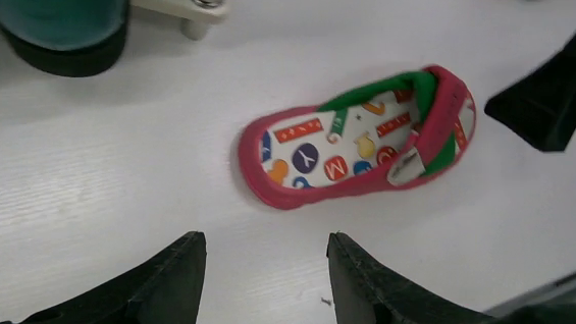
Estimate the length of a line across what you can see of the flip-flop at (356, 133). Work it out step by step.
Actual size ≈ 9.4 cm
Edges: (344, 94), (375, 191)
Apparent size = √((375 - 344)² + (191 - 94)²) = 102 px
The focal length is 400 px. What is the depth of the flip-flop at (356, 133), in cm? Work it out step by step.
Distance from the camera = focal length · actual size / apparent size = 400 · 9.4 / 102 = 36.9 cm
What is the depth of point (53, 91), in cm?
30.9
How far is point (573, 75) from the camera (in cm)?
27.1
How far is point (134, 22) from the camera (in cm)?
33.3
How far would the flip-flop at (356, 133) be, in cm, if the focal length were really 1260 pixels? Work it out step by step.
Distance from the camera = focal length · actual size / apparent size = 1260 · 9.4 / 102 = 116.1 cm
